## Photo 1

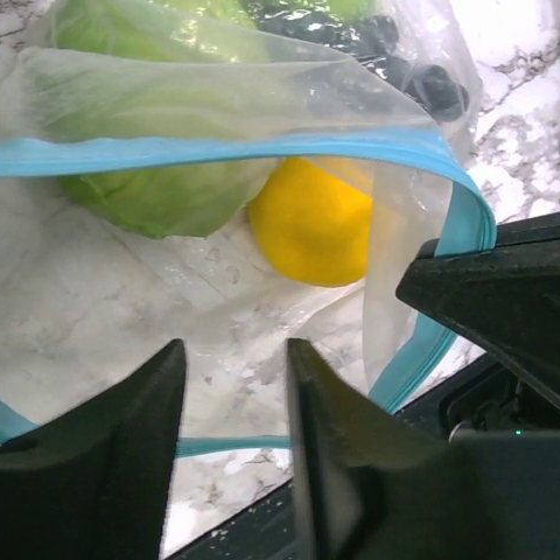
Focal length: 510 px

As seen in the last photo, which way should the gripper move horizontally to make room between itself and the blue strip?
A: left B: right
A
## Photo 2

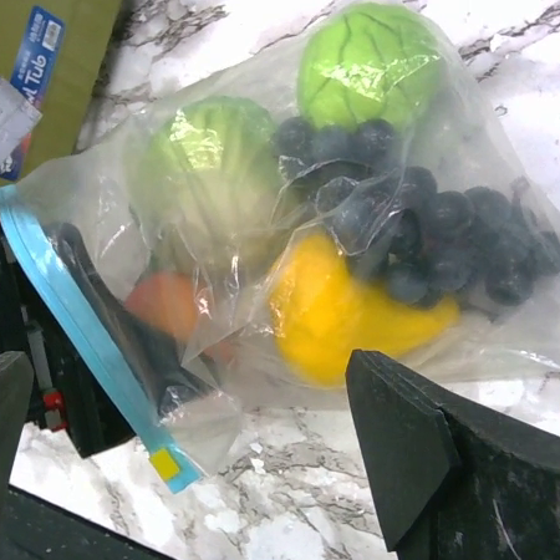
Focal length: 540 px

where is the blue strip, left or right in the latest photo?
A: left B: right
A
